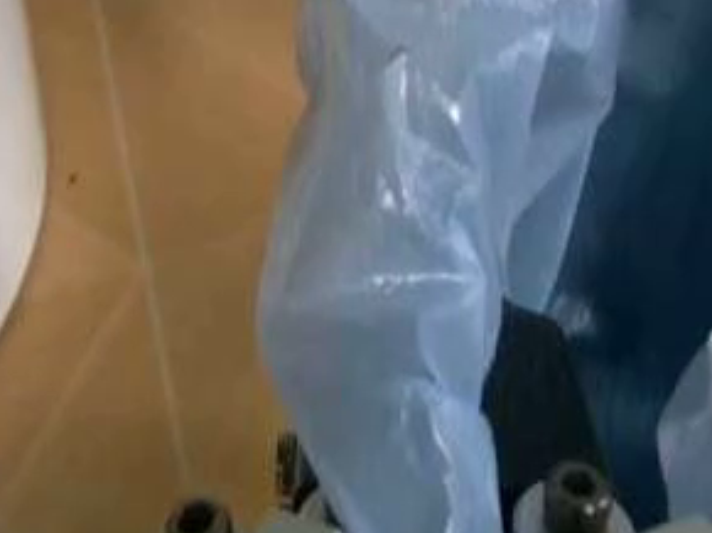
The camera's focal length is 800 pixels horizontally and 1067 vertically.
(1) Say how much deeper pixel x=605, y=237 sits than pixel x=340, y=158. (Unit: mm) Just the number.
Solution: 121
(2) Tell me the distance between pixel x=605, y=237 and pixel x=173, y=74. (Unit: mm) Just the number.
Solution: 398
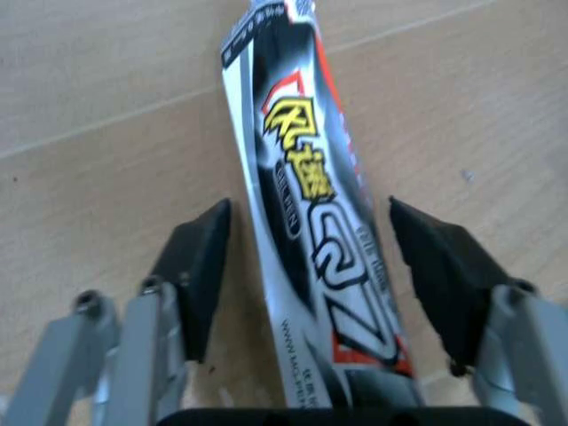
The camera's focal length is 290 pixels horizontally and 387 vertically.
(3) Say how much deeper pixel x=453, y=214 sits than the dark snack wrapper at x=311, y=223. (Unit: mm) Just the number.
Solution: 26
(4) Tell me the distance between pixel x=244, y=138 and the dark snack wrapper at x=311, y=223. (Unit: mm) Just the number.
Solution: 46
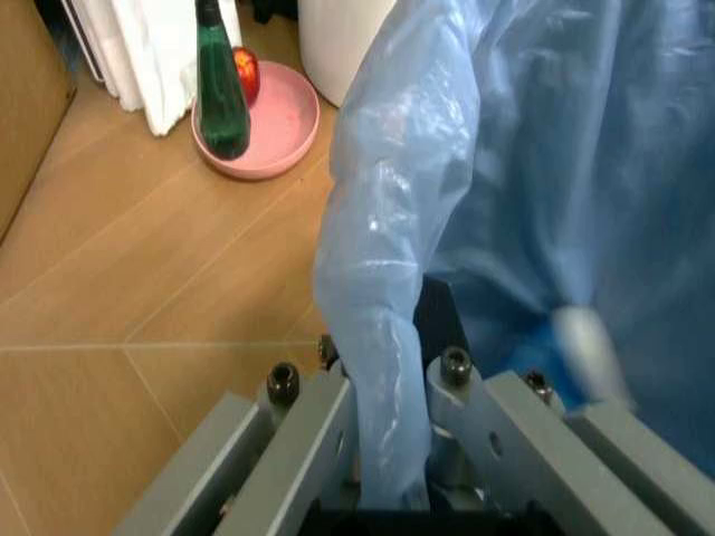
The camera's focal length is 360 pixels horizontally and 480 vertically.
(5) Say how much deeper the shallow pink dish at x=274, y=128 sits than pixel x=175, y=239. (Unit: mm) Just the number.
Solution: 106
(6) Tell me the distance between pixel x=175, y=239 and the shallow pink dish at x=274, y=128. (Unit: mm) Just the number.
Solution: 217
